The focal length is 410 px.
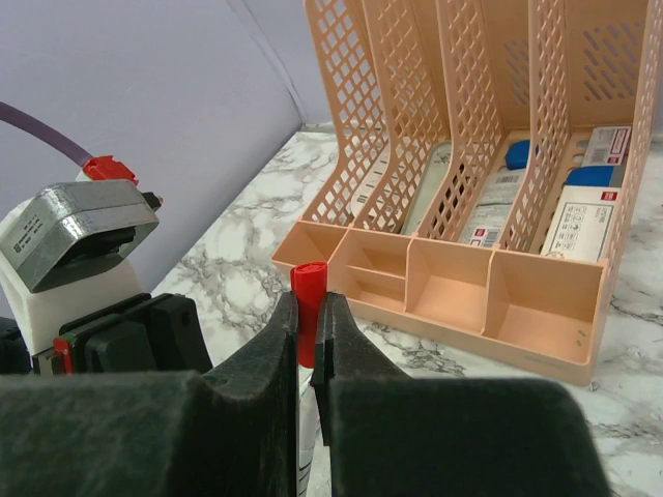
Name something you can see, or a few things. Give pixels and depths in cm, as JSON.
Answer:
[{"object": "pen caps", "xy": [309, 279], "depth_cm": 13.7}, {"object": "peach organiser", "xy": [456, 114], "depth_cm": 42.8}]

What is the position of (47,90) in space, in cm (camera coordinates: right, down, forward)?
(-40.7, -22.7, 57.2)

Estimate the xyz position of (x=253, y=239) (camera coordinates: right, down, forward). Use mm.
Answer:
(-133, -18, 677)

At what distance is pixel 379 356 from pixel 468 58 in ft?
1.437

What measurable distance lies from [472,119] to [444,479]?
48.5 centimetres

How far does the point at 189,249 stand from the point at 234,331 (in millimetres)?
288

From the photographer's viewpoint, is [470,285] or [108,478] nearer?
[108,478]

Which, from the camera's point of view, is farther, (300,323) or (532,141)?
(532,141)

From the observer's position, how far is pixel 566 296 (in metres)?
0.349

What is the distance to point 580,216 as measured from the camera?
0.388 m

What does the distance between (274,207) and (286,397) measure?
2.163ft

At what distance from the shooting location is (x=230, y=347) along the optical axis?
0.543m

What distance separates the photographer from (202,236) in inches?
29.82

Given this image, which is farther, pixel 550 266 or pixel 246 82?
pixel 246 82

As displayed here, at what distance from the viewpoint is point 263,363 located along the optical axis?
0.082 m

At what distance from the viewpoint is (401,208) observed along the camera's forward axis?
20.76 inches

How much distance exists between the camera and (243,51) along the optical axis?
2.497ft

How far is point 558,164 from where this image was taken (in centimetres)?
47.3
